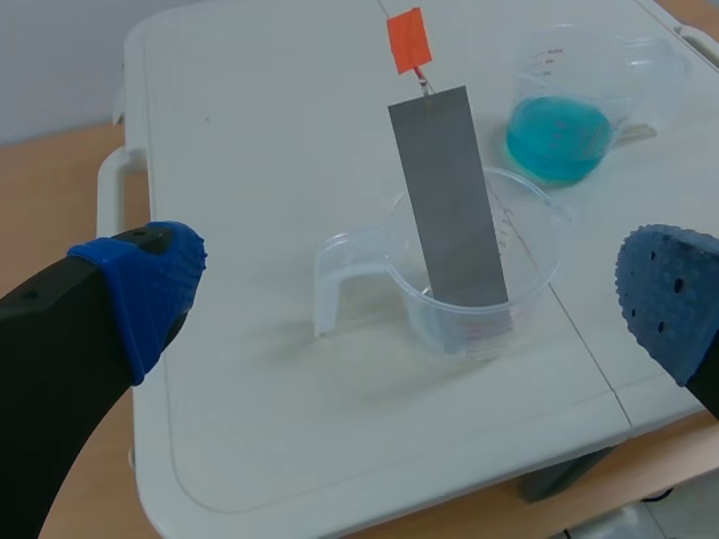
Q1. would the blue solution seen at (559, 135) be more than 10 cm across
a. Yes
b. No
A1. b.

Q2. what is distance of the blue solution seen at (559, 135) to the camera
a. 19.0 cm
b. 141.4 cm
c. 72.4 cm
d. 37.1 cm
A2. d.

